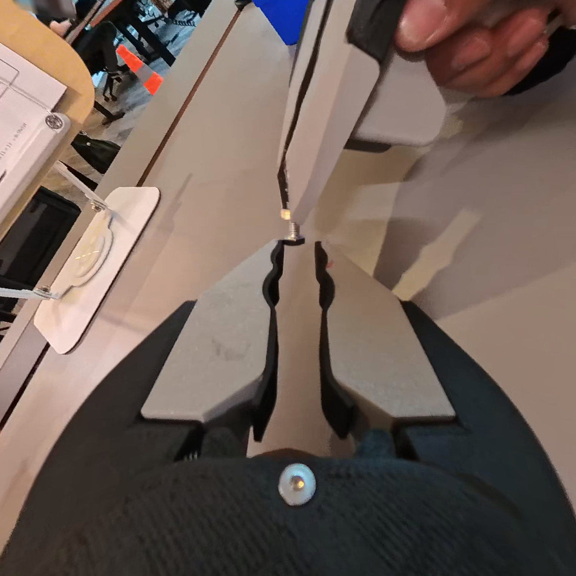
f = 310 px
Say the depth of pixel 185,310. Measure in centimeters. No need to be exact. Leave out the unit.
9
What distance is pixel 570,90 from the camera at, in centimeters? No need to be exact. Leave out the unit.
16
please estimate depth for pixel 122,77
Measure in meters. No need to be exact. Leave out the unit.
4.52
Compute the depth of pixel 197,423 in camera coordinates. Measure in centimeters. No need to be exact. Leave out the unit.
7
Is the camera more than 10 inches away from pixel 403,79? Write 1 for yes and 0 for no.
0
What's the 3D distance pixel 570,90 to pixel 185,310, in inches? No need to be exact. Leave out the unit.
9
